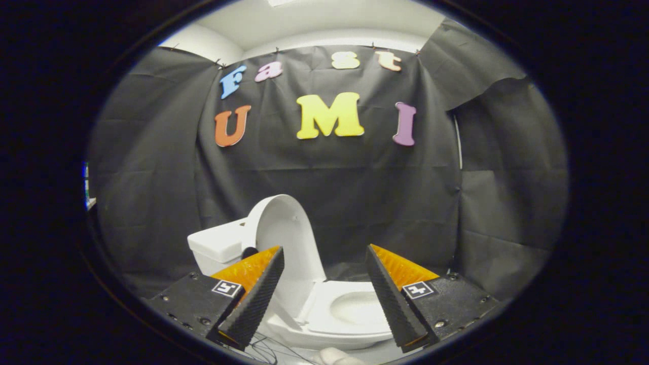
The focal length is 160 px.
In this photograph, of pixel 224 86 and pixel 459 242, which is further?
pixel 224 86

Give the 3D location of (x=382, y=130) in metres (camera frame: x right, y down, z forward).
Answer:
(0.321, -0.375, 0.898)

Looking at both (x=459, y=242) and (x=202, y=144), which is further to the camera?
(x=202, y=144)

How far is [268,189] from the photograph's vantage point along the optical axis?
1007 mm

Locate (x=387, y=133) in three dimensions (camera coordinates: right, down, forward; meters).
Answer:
(0.350, -0.355, 0.899)

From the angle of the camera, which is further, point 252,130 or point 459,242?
point 252,130

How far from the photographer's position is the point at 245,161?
0.988m

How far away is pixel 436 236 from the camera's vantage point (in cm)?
85.1

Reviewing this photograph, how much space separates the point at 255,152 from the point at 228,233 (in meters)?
0.808

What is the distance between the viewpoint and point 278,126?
95.2 centimetres

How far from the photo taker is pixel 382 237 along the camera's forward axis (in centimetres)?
99.9

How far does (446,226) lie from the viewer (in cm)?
80.1

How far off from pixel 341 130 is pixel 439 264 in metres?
1.257

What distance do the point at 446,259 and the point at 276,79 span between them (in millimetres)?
1906

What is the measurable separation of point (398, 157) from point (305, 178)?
0.587 m

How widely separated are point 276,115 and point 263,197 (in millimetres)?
634

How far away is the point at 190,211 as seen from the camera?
0.846 metres

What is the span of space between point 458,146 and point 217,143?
161.6cm

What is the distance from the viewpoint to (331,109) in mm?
905

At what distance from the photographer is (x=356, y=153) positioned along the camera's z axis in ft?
3.074

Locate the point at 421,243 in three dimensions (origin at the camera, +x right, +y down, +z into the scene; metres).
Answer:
(0.634, 0.459, 0.921)

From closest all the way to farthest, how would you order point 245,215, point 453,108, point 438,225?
point 453,108
point 438,225
point 245,215

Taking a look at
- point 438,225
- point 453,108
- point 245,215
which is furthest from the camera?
point 245,215
